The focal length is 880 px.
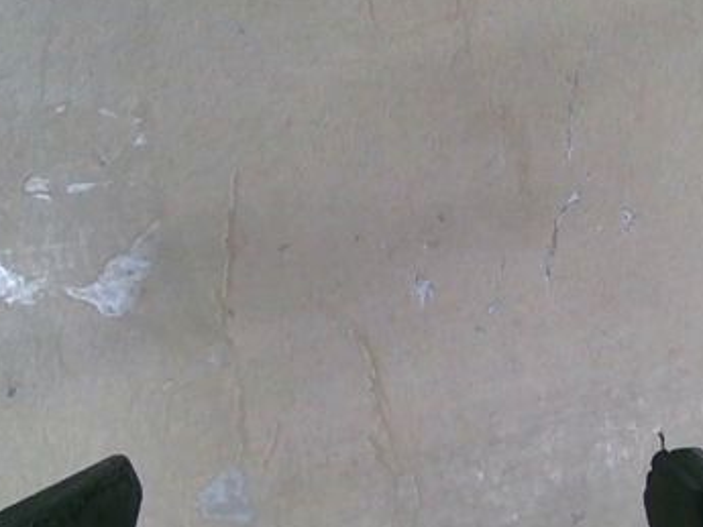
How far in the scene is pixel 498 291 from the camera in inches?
10.62

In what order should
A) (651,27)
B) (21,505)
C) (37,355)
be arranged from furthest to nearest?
1. (651,27)
2. (37,355)
3. (21,505)

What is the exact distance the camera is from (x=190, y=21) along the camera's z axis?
25.4 cm

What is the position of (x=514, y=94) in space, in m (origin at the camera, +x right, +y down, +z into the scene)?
(0.050, -0.051, 0.267)

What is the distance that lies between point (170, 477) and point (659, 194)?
6.88 inches

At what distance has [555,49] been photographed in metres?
0.268

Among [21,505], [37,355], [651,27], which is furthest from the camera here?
[651,27]

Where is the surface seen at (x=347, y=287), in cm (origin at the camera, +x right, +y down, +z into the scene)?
(0.0, 0.8, 26.3)

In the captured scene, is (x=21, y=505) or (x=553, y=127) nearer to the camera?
(x=21, y=505)

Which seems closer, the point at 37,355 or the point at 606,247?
the point at 37,355

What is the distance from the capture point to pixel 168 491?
259 mm

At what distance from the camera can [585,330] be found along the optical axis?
0.274m

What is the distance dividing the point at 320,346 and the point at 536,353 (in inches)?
2.69

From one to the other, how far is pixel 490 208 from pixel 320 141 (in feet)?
0.180

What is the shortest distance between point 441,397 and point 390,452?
0.023 m

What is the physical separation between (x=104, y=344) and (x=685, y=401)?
0.184 meters

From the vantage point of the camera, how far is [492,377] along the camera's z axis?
0.271 meters

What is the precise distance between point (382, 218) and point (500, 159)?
41 mm

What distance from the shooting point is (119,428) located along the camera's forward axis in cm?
25.6

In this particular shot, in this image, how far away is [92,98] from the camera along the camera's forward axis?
0.251 metres

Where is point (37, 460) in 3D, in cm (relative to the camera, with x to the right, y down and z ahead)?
(-8.7, 5.6, 25.3)

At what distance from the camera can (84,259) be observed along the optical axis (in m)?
0.253

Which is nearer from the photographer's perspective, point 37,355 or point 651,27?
point 37,355
